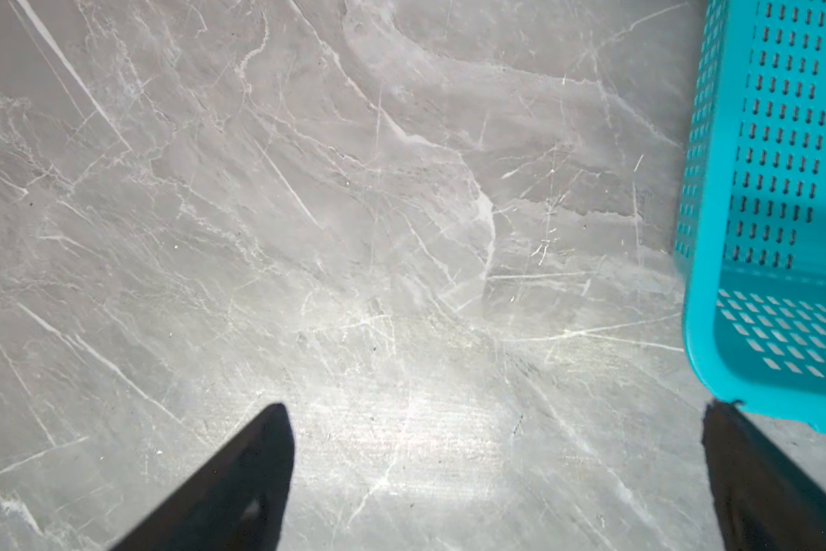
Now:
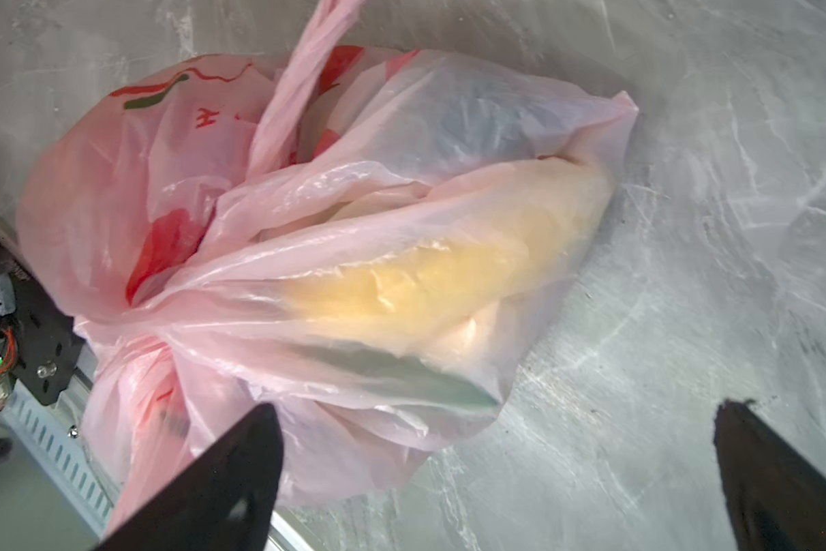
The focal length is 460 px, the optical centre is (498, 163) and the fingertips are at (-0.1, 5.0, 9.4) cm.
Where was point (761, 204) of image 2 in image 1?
[460, 289]
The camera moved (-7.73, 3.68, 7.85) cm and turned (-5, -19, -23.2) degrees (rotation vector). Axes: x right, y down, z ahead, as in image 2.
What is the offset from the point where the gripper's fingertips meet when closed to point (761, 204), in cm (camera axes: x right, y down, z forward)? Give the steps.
Match in image 1: (460, 289)
Lens distortion: small
Without the rotation = (460, 289) rotated by (5, 19, 23.2) degrees = (571, 254)
Parallax in x = 571 - 761 = -190 px
Pixels from centre = 571 - 498 = 73 px
Depth = (focal length * move right - pixels from centre * move ahead) / parallax = (460 * (-7.73) - 73 * 7.85) / (-190) = (-3555.8 - 573.05) / (-190) = -4128.85 / (-190) = 21.7 cm
Right of the camera = (x - centre x) * depth / focal length = (761 - 498) * 21.7 / 460 = 12.4 cm
Down from the camera = (y - centre y) * depth / focal length = (204 - 163) * 21.7 / 460 = 1.9 cm
From the fingertips = (right, down, depth) - fingertips = (12.4, 1.9, 21.7) - (-0.1, 5.0, 9.4) = (12.5, -3.1, 12.3) cm
Between the fingers? no
